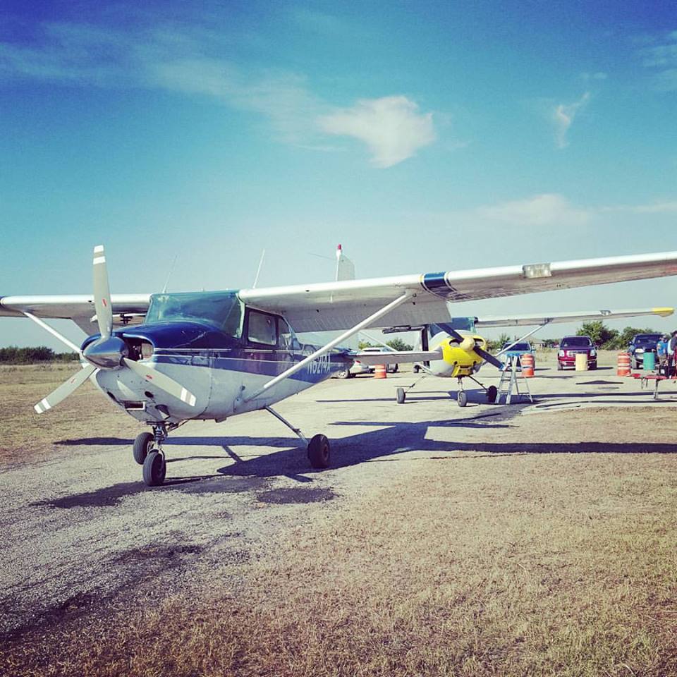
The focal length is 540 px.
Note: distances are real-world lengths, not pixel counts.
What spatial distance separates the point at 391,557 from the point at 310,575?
66 cm

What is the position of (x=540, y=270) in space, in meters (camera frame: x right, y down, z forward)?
(2.75, -0.93, 7.34)

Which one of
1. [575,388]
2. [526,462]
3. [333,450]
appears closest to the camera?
[526,462]

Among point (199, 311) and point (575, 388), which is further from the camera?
point (575, 388)

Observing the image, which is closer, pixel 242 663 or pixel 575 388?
pixel 242 663

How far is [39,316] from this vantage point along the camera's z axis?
10734 mm

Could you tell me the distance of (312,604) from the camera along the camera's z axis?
3.38 metres

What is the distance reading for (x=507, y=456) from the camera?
8008 mm

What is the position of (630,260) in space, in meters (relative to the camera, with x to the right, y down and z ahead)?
(3.76, -1.00, 6.93)

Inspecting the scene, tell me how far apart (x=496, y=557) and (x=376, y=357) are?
9.26 metres

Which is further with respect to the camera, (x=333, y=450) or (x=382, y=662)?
(x=333, y=450)

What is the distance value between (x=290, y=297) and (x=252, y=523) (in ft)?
13.3

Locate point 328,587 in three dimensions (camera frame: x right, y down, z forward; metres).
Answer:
(-0.06, 1.67, 3.62)

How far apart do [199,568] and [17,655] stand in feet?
4.55

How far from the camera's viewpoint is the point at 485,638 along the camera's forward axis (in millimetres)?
2916

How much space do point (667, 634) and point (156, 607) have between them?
9.74 feet

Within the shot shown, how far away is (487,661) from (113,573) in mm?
2790

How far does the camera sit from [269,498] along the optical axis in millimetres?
6176

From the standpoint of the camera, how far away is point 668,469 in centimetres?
673

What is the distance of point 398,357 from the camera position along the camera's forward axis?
1352 centimetres

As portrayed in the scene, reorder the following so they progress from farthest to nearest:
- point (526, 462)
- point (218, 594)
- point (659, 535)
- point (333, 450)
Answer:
point (333, 450) > point (526, 462) > point (659, 535) > point (218, 594)

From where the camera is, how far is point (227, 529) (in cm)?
507

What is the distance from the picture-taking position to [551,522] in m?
4.82
